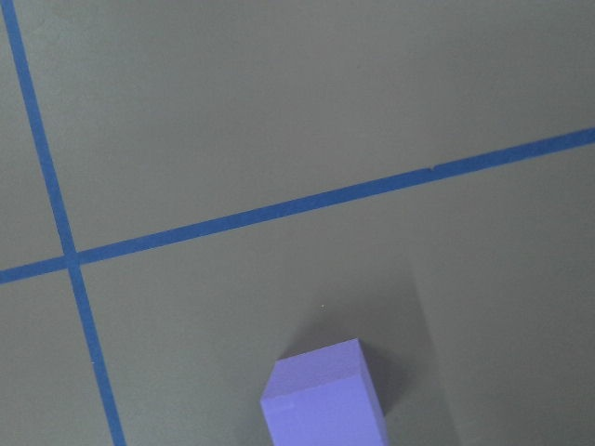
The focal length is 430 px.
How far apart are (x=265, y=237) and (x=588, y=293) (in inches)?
8.40

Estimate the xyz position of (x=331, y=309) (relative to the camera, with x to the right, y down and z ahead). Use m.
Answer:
(0.023, 0.058, 0.296)

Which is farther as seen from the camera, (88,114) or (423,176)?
(88,114)

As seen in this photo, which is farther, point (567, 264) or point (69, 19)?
point (69, 19)

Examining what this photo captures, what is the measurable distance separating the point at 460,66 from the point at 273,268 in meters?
0.180

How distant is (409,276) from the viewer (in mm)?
288

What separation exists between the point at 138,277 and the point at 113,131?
105 millimetres

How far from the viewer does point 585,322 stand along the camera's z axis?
277 millimetres

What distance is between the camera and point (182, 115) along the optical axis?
0.298 metres

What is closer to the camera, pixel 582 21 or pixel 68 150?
pixel 582 21

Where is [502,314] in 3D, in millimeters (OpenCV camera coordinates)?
(134, 59, 283)

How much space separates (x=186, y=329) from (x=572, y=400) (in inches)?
10.39

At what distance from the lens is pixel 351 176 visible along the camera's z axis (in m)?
0.288

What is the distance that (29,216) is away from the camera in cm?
31.7

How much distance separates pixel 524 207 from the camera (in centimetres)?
27.7

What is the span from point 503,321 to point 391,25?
206 mm

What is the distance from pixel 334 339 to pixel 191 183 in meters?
0.147

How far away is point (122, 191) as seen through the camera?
1.008 ft

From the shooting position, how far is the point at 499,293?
11.10 inches

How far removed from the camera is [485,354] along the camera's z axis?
285mm

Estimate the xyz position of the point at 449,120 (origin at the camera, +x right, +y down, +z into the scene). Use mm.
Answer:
(98, -68, 279)
